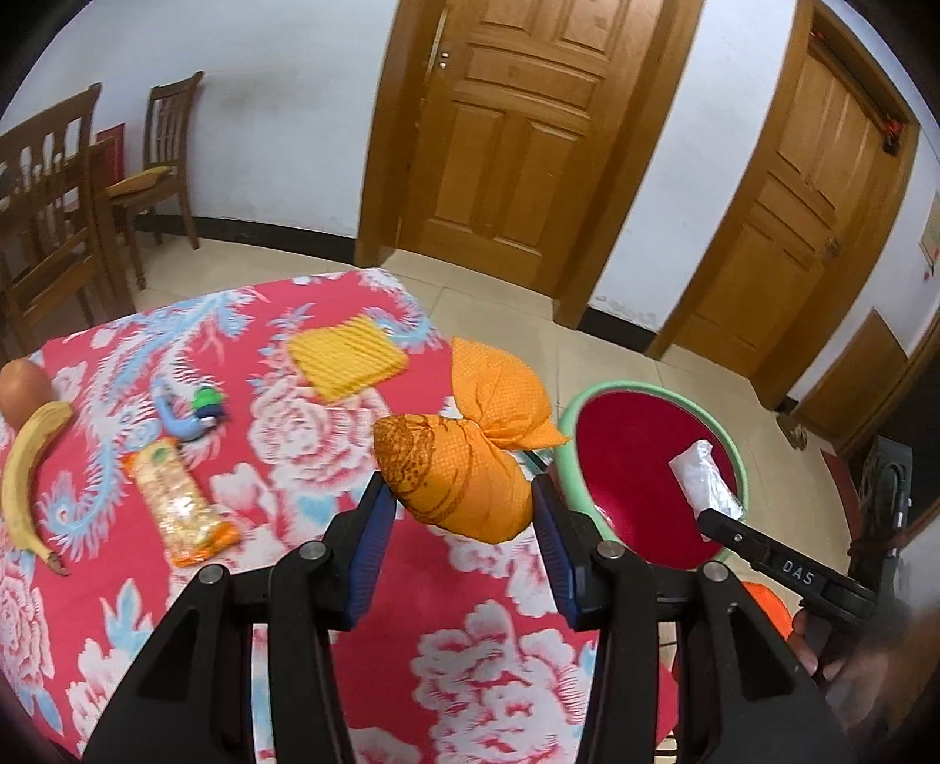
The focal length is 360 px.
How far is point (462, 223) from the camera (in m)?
1.468
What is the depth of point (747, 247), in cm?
118.4
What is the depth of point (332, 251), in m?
1.408
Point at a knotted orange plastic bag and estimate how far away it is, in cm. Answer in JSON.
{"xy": [448, 471], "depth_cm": 10.8}
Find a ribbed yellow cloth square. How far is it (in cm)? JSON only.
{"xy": [344, 359], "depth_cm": 28.4}
